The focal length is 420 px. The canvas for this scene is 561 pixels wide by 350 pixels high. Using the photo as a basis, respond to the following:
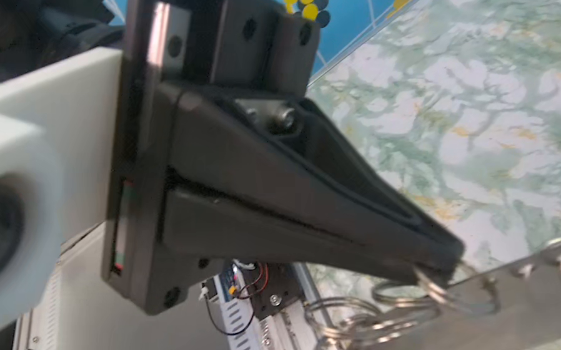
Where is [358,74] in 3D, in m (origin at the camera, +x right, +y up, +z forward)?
(0.123, 0.147, 0.701)

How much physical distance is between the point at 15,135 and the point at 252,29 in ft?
0.30

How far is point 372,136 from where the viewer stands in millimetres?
612

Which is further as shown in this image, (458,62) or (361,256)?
(458,62)

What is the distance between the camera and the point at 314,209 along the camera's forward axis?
0.370 feet

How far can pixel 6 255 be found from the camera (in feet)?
0.24

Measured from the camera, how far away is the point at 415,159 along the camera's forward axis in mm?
555

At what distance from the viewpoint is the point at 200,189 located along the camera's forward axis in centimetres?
12.4

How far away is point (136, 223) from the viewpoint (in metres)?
0.13

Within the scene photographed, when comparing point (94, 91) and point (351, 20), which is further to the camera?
point (351, 20)

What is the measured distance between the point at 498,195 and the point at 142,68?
447 mm

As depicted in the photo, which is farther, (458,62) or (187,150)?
(458,62)

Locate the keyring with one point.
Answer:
(557, 307)

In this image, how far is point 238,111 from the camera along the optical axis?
0.392ft

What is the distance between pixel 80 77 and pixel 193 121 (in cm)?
3.1

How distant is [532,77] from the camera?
1.776 feet

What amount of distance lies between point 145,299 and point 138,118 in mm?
55

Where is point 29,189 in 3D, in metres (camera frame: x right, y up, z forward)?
(-0.046, -0.003, 0.074)
